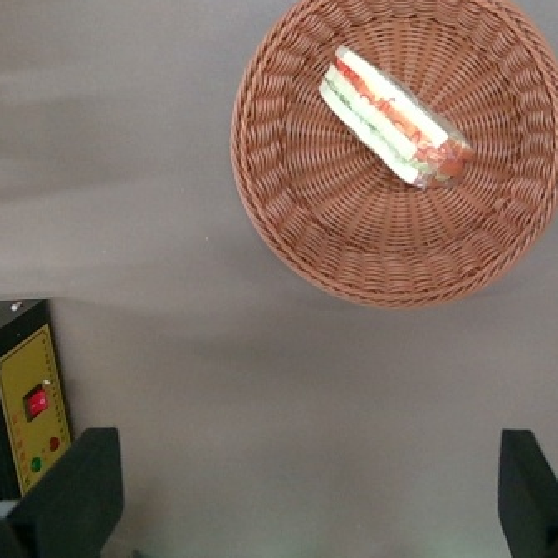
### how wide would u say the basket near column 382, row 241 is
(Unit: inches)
11.4

